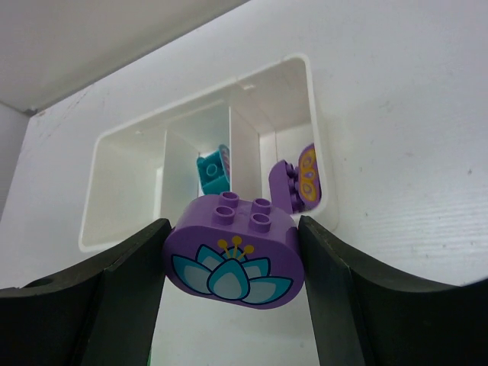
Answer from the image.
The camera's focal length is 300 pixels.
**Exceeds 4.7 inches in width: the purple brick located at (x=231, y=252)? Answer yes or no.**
No.

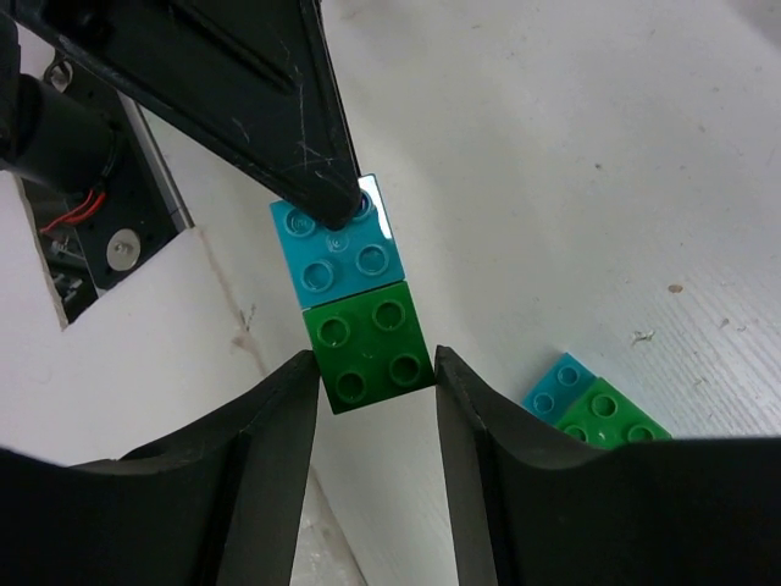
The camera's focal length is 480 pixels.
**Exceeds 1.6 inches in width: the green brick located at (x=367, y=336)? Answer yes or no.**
No.

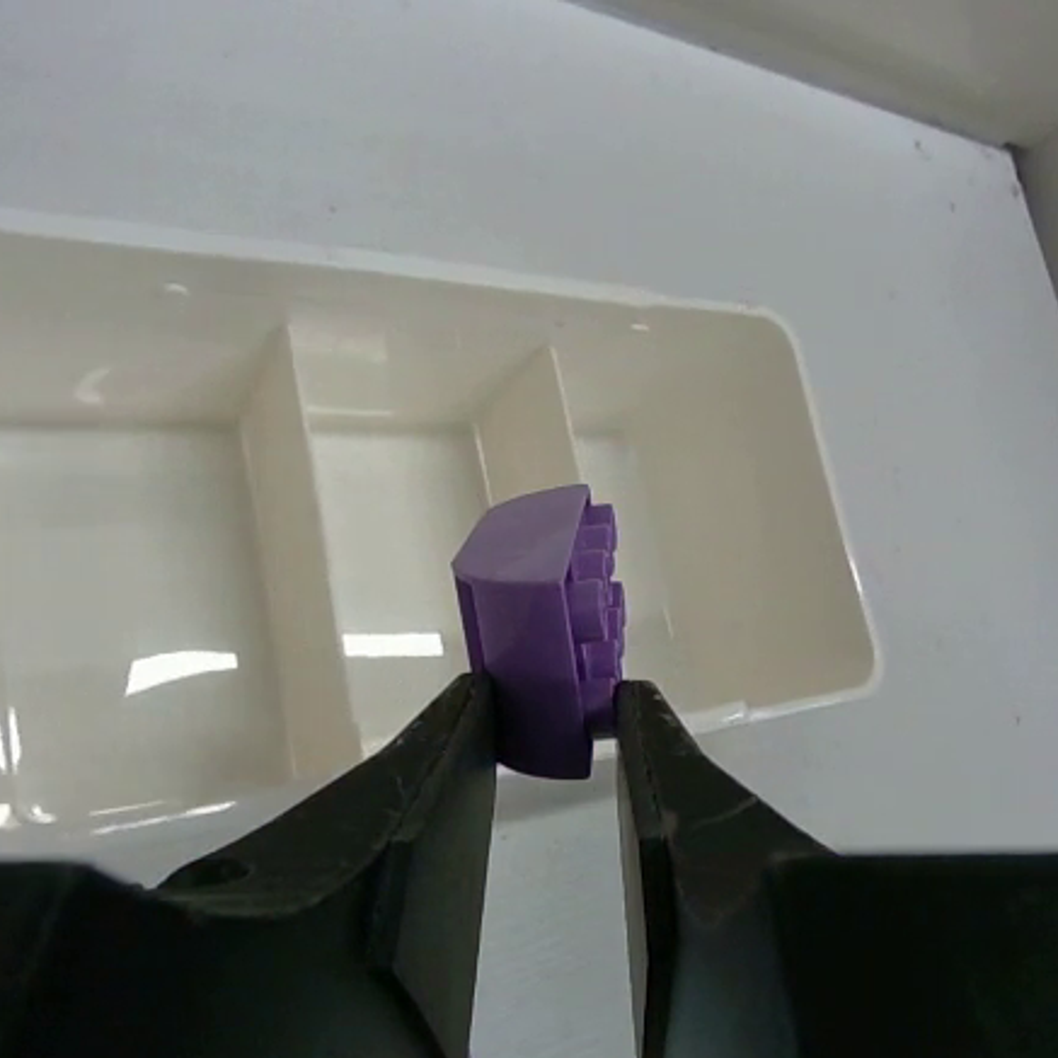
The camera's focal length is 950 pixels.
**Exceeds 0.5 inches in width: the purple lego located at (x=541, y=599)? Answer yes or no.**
Yes.

